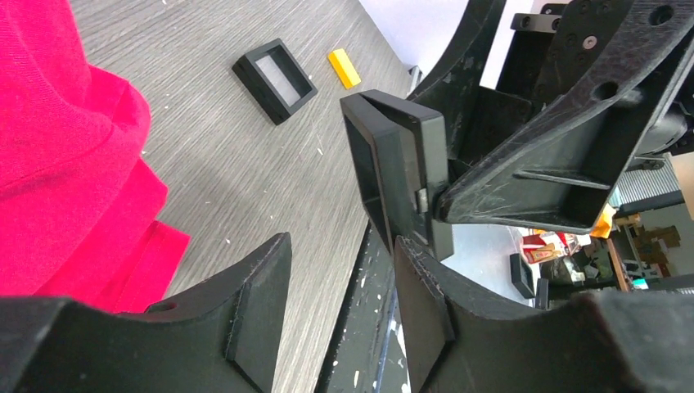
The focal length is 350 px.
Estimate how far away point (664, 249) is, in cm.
353.6
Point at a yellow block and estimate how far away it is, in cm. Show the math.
Position in the image: (338, 57)
Opposite edges: (334, 51), (354, 85)
Apparent span = sqrt((354 - 334)^2 + (85 - 51)^2) = 39 px
Actual span: about 5.1 cm
Depth = focal length * actual span / apparent span = 350 * 5.1 / 39 = 45.8 cm
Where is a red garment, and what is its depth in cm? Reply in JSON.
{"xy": [83, 192], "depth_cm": 15.5}
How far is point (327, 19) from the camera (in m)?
0.50
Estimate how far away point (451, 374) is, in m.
0.07
